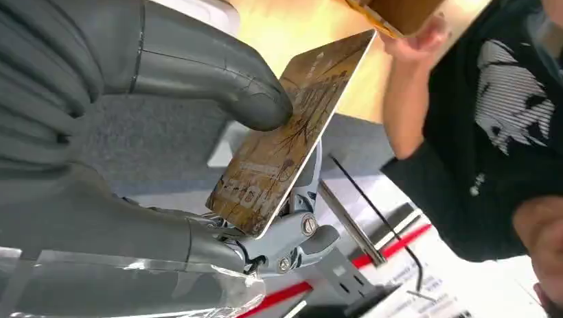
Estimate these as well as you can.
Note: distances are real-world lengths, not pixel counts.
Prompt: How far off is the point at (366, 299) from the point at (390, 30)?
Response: Approx. 1.06 metres.

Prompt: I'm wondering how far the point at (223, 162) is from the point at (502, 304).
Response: Approx. 4.53 metres.

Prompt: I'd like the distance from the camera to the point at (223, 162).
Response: Approx. 1.60 metres.

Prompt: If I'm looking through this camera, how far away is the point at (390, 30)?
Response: Approx. 0.26 metres.

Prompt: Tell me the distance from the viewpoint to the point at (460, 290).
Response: Approx. 4.30 metres.

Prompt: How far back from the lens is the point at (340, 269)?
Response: Approx. 1.17 metres.

